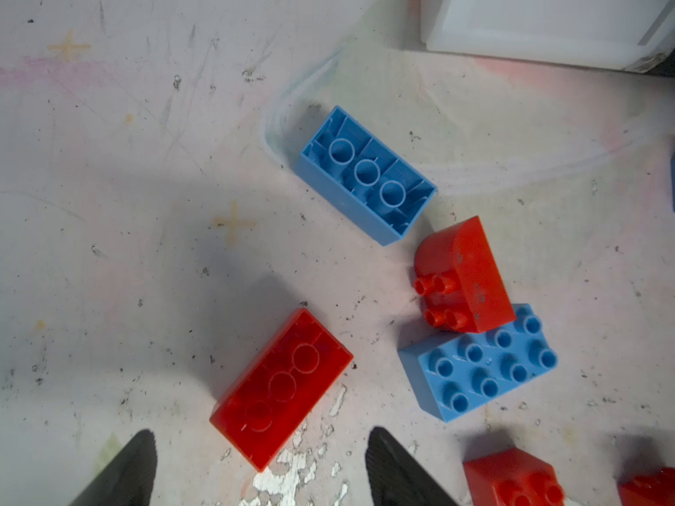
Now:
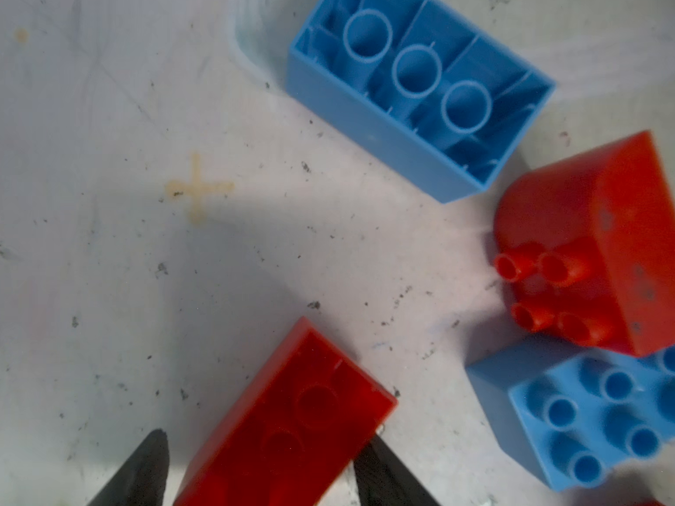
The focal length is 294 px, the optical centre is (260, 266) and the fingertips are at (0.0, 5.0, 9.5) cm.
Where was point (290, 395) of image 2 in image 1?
[289, 350]
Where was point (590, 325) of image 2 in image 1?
[457, 316]
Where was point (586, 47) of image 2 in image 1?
[463, 168]
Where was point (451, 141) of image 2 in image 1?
[386, 211]
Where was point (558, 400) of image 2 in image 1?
[443, 360]
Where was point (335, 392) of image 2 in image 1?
[316, 350]
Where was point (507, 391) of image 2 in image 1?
[418, 357]
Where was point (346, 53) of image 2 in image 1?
[330, 158]
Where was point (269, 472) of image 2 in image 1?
[273, 399]
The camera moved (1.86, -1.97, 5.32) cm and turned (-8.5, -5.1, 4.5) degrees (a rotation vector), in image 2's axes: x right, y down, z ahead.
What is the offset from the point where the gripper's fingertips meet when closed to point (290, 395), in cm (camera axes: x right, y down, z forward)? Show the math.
Same point in image 1: (289, 350)
Lens distortion: small
With the camera's turn undone = (289, 350) rotated by (8.5, 5.1, -4.5) degrees = (319, 302)
Disparity in y = 302 - 395 = -93 px
Pixels from centre = 302 - 266 = 36 px
Depth = (focal length * move down - pixels from centre * move ahead) / disparity = (294 * (-1.97) - 36 * 5.32) / (-93) = (-579.18 - 191.52) / (-93) = -770.7 / (-93) = 8.3 cm
Right of the camera ~ 0.9 cm
Down from the camera ~ 3.4 cm
Offset = (right, down, depth) - fingertips = (0.9, 3.4, 8.3) - (0.0, 5.0, 9.5) = (0.9, -1.6, -1.2) cm
Is that point where the fingertips would close? no
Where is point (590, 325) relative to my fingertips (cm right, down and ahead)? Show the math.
Same point in image 1: (457, 316)
Lens distortion: small
With the camera's turn undone = (457, 316) rotated by (8.5, 5.1, -4.5) degrees = (497, 256)
Disparity in x = 497 - 590 = -93 px
Pixels from centre = 497 - 260 = 237 px
Depth = (focal length * move right - pixels from centre * move ahead) / disparity = (294 * 1.86 - 237 * 5.32) / (-93) = (546.84 - 1260.84) / (-93) = -714 / (-93) = 7.7 cm
Right of the camera = (x - centre x) * depth / focal length = (590 - 260) * 7.7 / 294 = 8.6 cm
Down from the camera = (y - centre y) * depth / focal length = (325 - 266) * 7.7 / 294 = 1.5 cm
Offset = (right, down, depth) - fingertips = (8.6, 1.5, 7.7) - (0.0, 5.0, 9.5) = (8.6, -3.5, -1.8) cm
Is that point where the fingertips would close? no
